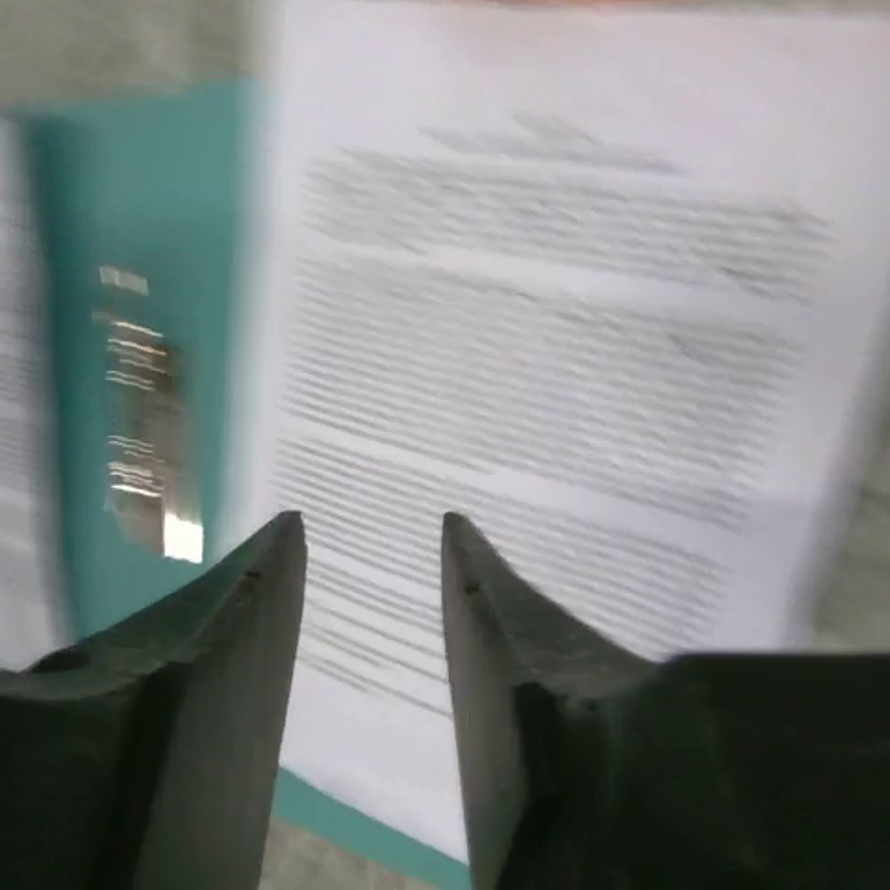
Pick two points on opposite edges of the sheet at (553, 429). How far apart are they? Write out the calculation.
Actual span ≈ 22.2 cm
Edge pixels: (240, 414), (868, 446)
Apparent span = √((868 − 240)² + (446 − 414)²) = 629 px
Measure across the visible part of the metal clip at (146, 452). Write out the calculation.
Actual span ≈ 13.3 cm
Edge pixels: (123, 270), (160, 555)
Apparent span = √((160 − 123)² + (555 − 270)²) = 287 px
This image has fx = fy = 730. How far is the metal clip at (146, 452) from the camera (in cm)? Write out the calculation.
Depth = focal length × actual span / apparent span = 730 × 13.3 / 287 = 33.8 cm
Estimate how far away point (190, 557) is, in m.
0.334
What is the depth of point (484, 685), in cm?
8.2
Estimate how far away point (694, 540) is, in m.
0.225
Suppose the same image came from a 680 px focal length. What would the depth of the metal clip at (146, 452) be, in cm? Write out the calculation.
Depth = focal length × actual span / apparent span = 680 × 13.3 / 287 = 31.5 cm
